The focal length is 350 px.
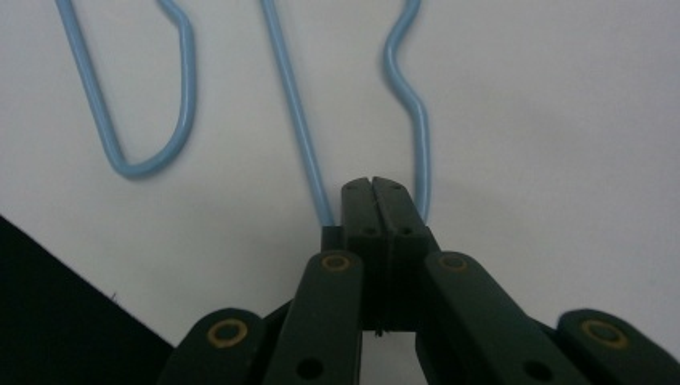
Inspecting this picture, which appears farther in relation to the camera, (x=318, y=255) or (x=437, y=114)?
(x=437, y=114)

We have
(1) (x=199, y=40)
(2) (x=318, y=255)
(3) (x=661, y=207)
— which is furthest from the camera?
(1) (x=199, y=40)

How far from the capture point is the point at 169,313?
0.386 feet

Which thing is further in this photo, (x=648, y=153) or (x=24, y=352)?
(x=24, y=352)

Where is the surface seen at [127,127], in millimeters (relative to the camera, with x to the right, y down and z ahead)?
(-76, -23, 125)

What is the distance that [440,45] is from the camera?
11.6 centimetres

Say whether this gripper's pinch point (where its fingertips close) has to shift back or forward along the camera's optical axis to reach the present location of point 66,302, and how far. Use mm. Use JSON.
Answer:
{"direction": "forward", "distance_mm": 20}

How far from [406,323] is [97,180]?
11.8 cm

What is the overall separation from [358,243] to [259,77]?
0.08 m

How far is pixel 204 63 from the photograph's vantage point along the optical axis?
124 millimetres

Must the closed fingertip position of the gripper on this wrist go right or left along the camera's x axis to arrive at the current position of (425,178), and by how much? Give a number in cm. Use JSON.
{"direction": "right", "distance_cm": 1.9}

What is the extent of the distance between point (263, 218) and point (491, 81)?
87 millimetres

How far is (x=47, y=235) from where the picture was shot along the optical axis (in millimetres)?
125

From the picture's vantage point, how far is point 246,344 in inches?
2.05

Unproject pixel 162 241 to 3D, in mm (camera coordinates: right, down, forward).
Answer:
(-61, 17, 120)

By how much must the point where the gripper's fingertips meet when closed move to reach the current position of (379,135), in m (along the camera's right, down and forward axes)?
(0.004, -0.025, 0.003)

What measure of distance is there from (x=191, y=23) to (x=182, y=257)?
0.275 ft

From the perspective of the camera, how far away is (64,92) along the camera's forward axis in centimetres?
12.9

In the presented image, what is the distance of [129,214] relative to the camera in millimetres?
122

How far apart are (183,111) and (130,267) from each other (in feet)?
0.19

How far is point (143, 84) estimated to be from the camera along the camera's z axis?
0.13 meters

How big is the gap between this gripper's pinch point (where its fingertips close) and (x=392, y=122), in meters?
0.03

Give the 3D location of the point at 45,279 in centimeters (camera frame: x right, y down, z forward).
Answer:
(-11.3, 3.4, 13.3)

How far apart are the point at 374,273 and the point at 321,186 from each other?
0.05 meters

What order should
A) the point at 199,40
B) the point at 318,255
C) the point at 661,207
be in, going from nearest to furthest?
the point at 318,255 → the point at 661,207 → the point at 199,40

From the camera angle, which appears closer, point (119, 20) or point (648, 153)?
point (648, 153)

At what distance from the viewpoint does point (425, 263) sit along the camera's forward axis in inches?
2.71
